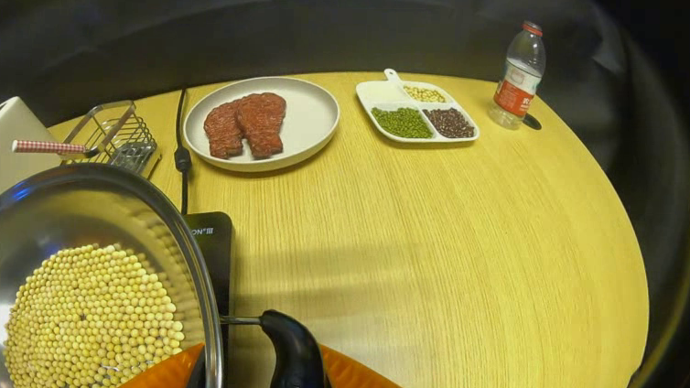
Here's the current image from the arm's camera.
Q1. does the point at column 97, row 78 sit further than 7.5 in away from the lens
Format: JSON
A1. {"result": true}

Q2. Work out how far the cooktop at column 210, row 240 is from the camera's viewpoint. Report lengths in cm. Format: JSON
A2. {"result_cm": 21.6}

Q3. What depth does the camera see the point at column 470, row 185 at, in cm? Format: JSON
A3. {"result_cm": 34.8}

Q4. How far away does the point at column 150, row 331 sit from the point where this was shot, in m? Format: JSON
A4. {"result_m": 0.135}

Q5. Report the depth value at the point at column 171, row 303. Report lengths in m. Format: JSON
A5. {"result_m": 0.150}

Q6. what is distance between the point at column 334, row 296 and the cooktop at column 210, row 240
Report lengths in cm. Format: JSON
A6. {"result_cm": 12.2}

